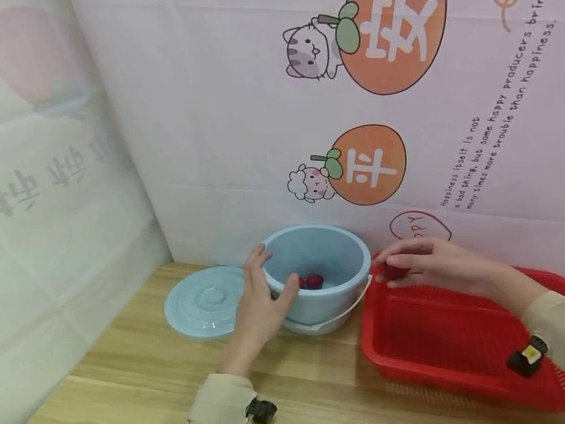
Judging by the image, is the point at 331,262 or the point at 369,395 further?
the point at 331,262

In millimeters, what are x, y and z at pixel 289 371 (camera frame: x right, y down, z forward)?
(11, 292, 532)

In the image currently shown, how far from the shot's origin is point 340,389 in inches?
19.75

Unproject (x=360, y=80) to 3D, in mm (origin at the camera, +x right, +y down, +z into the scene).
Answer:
(107, -199, 451)

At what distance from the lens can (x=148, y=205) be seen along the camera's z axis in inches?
27.99

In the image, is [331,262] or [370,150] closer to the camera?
[370,150]

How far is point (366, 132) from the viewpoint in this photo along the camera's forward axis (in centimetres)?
49.9

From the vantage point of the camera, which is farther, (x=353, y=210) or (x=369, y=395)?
(x=353, y=210)

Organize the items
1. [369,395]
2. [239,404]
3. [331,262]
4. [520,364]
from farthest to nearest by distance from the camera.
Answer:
[331,262]
[369,395]
[239,404]
[520,364]

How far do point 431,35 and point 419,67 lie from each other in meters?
0.039

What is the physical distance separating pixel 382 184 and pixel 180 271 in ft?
1.669

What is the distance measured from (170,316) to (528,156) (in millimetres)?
674

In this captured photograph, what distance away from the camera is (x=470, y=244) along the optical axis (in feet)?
1.882

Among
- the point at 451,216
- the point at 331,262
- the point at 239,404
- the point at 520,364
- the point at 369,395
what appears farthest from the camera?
the point at 331,262

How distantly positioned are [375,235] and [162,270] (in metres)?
0.490

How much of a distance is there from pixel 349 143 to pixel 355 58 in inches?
5.17

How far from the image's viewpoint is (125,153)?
0.639 meters

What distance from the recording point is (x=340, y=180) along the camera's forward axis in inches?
22.05

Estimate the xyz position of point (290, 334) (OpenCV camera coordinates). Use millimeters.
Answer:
(14, 248, 590)

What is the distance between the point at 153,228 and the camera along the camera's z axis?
74.2cm

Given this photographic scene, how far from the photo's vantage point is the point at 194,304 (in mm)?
663

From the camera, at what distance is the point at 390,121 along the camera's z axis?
47.7cm

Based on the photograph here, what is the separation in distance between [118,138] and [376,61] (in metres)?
0.457
